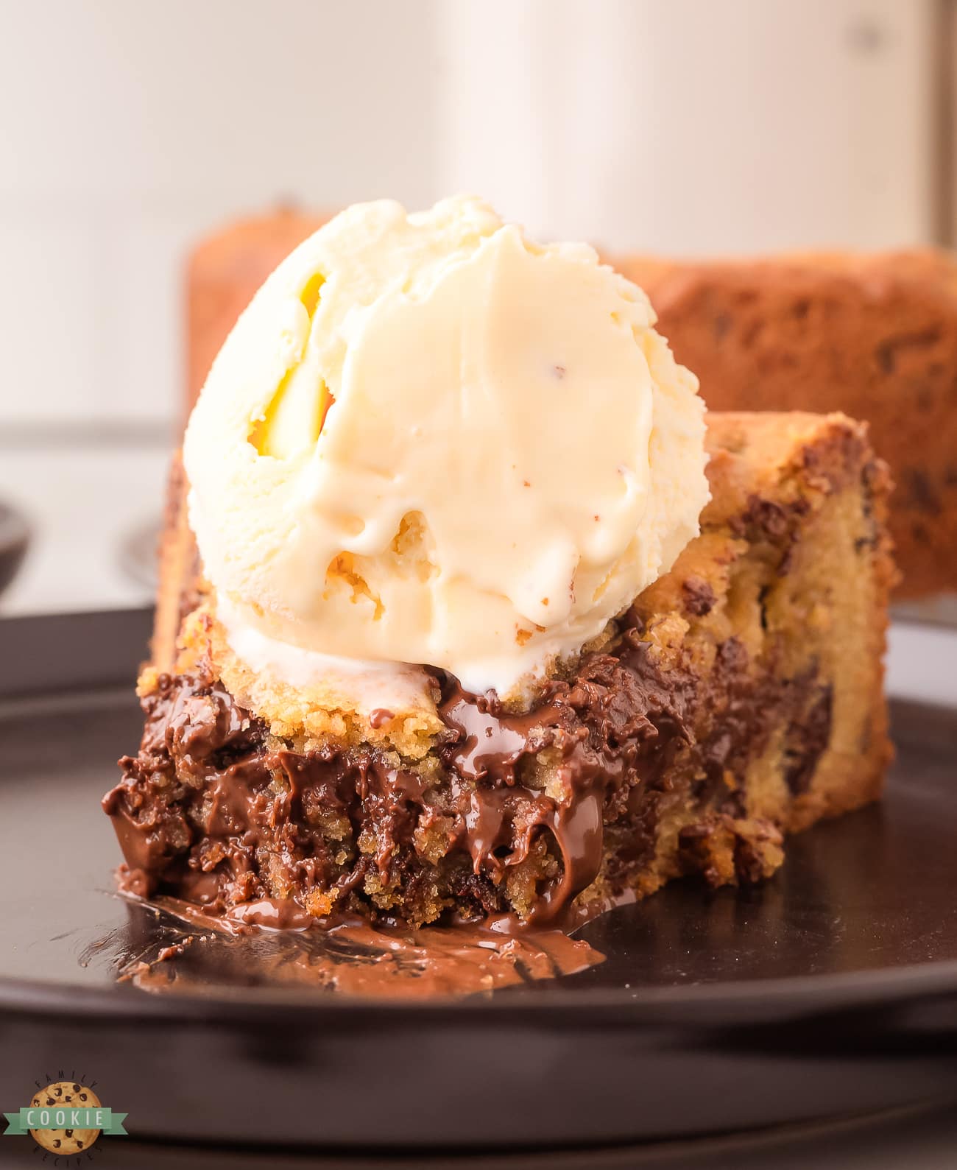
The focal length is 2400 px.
Of the two, the point at x=873, y=499 and the chocolate chip cookie cake @ x=490, y=603, the farther is the point at x=873, y=499.
The scoop of vanilla ice cream @ x=444, y=447 lies at roughly 26.4 cm from the camera.
The distance from the camera to the point at x=288, y=580 is 26.6 cm.
The point at x=425, y=544 appears at a camera distance of 26.8 cm.
The estimated depth of the point at x=251, y=526 from the camera is 27.0 cm.
Taking depth into account, the scoop of vanilla ice cream @ x=444, y=447 and the chocolate chip cookie cake @ x=490, y=603 are 1.8 cm apart.
